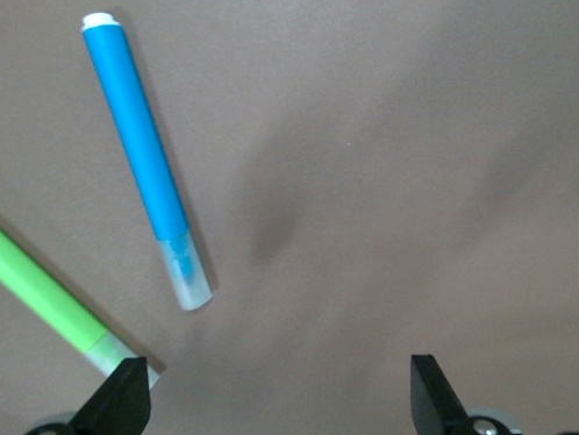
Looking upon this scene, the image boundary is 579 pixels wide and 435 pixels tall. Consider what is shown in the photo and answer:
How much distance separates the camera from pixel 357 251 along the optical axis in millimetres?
214

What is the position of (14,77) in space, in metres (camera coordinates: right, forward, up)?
(-0.120, 0.198, 0.061)

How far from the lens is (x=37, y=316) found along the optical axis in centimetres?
22.4

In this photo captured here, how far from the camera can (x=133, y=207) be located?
21.1cm

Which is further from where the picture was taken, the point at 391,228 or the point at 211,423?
the point at 211,423

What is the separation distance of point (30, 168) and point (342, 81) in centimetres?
14.6

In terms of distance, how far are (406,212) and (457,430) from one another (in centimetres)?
11.7

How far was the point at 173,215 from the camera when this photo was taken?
20.0 cm

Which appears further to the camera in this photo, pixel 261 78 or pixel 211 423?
pixel 211 423

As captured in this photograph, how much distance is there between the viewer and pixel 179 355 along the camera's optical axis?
0.229 meters

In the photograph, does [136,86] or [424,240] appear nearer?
[136,86]

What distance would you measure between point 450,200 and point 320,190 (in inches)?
2.40

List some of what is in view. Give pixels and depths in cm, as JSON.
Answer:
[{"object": "lime-green marker", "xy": [35, 286], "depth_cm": 20.9}, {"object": "blue marker", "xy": [148, 182], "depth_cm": 19.5}]

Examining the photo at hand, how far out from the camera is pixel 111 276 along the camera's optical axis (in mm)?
220

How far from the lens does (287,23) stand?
19.0 cm

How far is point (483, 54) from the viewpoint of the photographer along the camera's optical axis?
19.0 cm

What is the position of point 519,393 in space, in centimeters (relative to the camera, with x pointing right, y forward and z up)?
(11.9, 23.1, -9.2)
